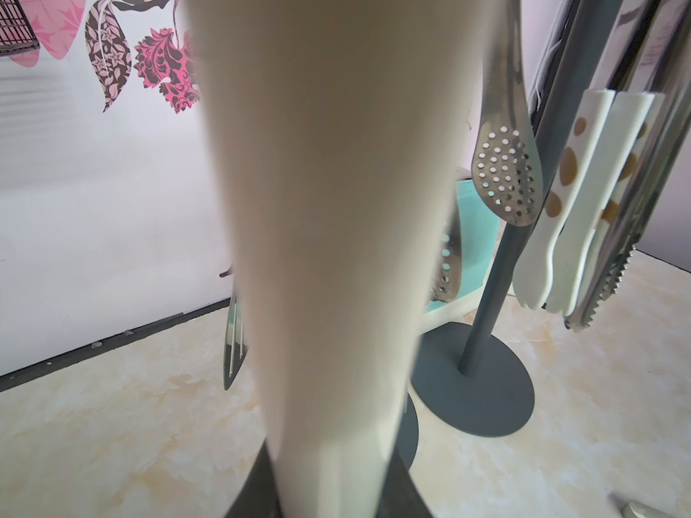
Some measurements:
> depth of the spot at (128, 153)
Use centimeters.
about 32.4 centimeters
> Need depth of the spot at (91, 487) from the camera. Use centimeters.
about 25.6 centimeters
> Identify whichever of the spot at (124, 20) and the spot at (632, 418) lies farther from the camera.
the spot at (632, 418)
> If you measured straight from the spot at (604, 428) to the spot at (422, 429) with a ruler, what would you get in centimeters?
about 18.5 centimeters
